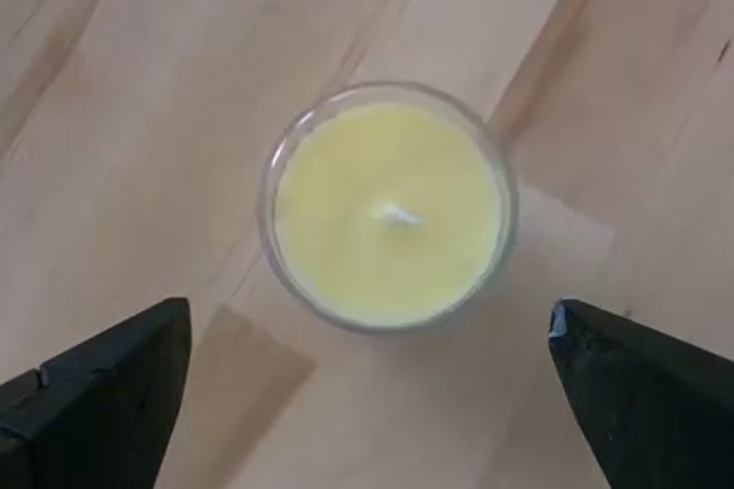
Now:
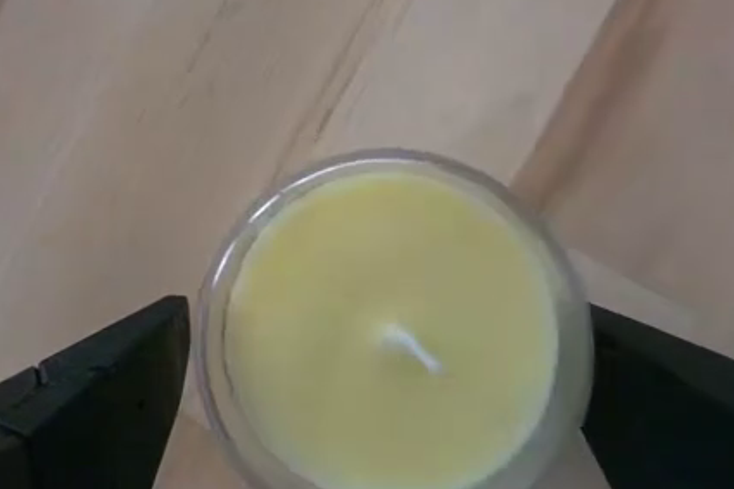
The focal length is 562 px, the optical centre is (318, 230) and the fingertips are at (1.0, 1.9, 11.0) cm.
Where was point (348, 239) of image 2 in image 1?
[361, 147]
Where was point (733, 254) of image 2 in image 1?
[640, 189]
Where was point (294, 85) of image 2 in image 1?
[318, 64]
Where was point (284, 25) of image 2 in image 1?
[310, 21]
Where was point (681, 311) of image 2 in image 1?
[603, 230]
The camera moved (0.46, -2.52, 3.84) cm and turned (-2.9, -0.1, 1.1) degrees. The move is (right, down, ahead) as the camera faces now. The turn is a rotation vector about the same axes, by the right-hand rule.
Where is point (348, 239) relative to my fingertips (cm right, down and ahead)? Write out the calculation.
Same point in image 1: (361, 147)
Lens distortion: small
With the camera's turn undone = (361, 147) rotated by (2.9, 0.1, -1.1) degrees = (360, 117)
Parallax in y = 117 - 239 = -122 px
Pixels from centre = 117 - 230 = -113 px
Depth = (focal length * move down - pixels from centre * move ahead) / parallax = (562 * (-2.52) - (-113) * 3.84) / (-122) = (-1416.24 - (-433.92)) / (-122) = -982.32 / (-122) = 8.1 cm
Right of the camera = (x - centre x) * depth / focal length = (348 - 318) * 8.1 / 562 = 0.4 cm
Down from the camera = (y - centre y) * depth / focal length = (239 - 230) * 8.1 / 562 = 0.1 cm
From the fingertips = (right, down, depth) - fingertips = (0.4, 0.1, 8.1) - (1.0, 1.9, 11.0) = (-0.6, -1.8, -2.9) cm
Between the fingers? no
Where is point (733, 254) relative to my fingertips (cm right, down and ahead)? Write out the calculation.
Same point in image 1: (640, 189)
Lens distortion: small
With the camera's turn undone = (640, 189) rotated by (2.9, 0.1, -1.1) degrees = (642, 154)
Parallax in y = 154 - 254 = -100 px
Pixels from centre = 154 - 230 = -76 px
Depth = (focal length * move down - pixels from centre * move ahead) / parallax = (562 * (-2.52) - (-76) * 3.84) / (-100) = (-1416.24 - (-291.84)) / (-100) = -1124.4 / (-100) = 11.2 cm
Right of the camera ~ 8.4 cm
Down from the camera ~ 0.5 cm
From the fingertips = (right, down, depth) - fingertips = (8.4, 0.5, 11.2) - (1.0, 1.9, 11.0) = (7.4, -1.4, 0.2) cm
Between the fingers? no
